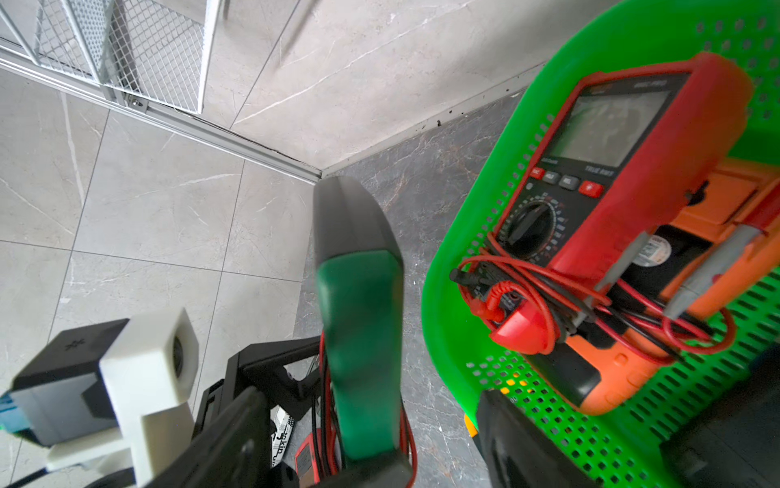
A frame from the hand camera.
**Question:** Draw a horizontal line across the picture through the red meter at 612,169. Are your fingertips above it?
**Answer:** No.

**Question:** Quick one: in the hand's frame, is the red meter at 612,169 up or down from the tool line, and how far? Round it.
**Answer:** The gripper should go 6 centimeters up.

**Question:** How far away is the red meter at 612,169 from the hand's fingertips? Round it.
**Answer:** My estimate: 17 centimeters.

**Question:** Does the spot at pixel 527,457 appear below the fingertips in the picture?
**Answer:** Yes.

